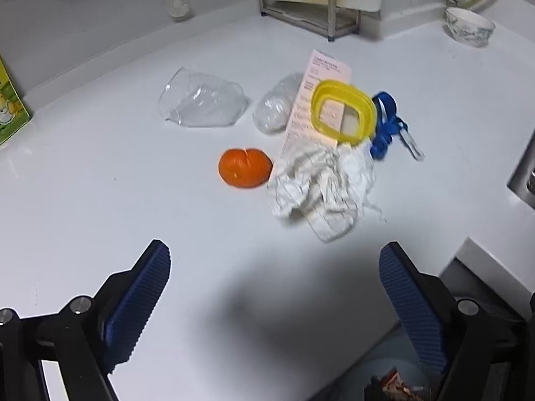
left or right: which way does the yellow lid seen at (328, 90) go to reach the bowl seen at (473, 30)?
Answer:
Right
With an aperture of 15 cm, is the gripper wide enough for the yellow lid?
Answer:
Yes
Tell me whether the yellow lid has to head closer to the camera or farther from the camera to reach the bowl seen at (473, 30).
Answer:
Farther
